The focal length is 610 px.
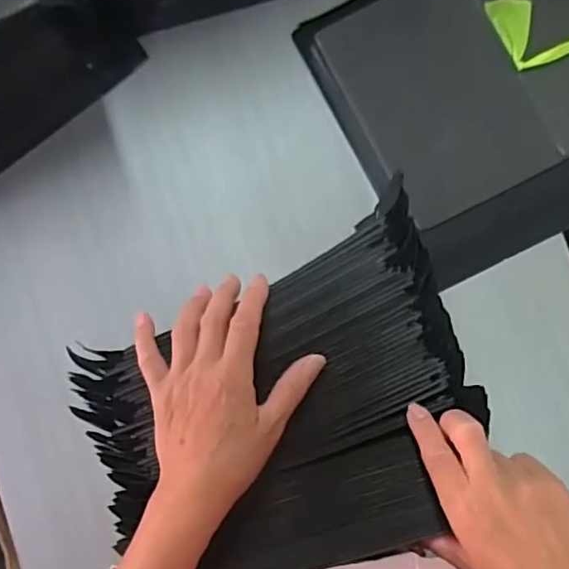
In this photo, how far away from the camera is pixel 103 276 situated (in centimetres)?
61.5

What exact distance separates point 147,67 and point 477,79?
324 millimetres

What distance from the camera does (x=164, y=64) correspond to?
2.217ft

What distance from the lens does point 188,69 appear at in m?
0.675

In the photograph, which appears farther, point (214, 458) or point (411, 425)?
point (411, 425)

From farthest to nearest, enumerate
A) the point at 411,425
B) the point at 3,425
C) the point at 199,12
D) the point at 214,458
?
1. the point at 199,12
2. the point at 3,425
3. the point at 411,425
4. the point at 214,458

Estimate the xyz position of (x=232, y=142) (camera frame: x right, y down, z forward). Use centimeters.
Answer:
(-5.5, -13.3, 65.8)

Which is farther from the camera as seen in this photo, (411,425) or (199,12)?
(199,12)

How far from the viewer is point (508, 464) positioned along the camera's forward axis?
38.3 centimetres

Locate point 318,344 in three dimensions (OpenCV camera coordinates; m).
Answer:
(0.024, 0.047, 0.437)

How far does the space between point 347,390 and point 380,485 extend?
2.82 inches

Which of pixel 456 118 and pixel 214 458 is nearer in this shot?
pixel 214 458

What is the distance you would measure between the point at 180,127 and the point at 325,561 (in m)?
0.452

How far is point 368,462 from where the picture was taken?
417 millimetres

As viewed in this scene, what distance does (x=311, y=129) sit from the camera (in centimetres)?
65.8

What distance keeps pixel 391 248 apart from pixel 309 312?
0.076 m

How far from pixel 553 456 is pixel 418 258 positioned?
256mm

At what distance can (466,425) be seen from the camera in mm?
386

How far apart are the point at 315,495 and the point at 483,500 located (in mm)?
111

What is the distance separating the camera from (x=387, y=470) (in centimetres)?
41.8

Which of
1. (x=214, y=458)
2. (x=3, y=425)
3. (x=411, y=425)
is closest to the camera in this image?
(x=214, y=458)

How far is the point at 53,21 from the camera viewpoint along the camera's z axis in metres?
0.589

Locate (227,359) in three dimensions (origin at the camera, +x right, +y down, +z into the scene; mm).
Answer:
(-39, 53, 404)
